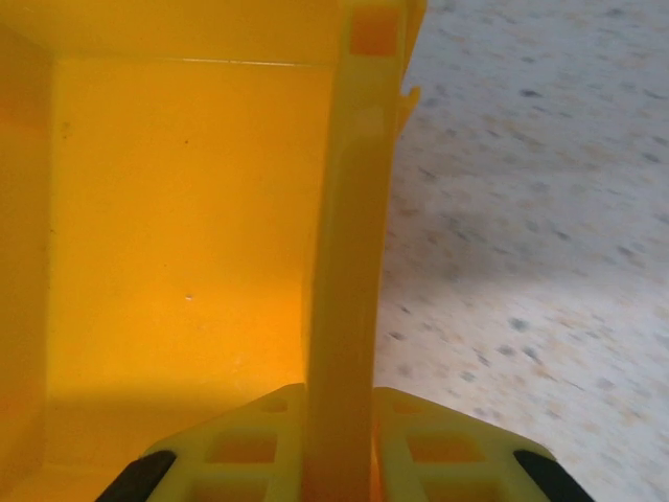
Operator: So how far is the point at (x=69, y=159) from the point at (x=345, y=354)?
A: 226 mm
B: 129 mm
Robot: B
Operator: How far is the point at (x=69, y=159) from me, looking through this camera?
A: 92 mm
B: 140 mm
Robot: B
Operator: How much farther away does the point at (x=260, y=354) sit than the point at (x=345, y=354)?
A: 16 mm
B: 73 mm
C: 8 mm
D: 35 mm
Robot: B
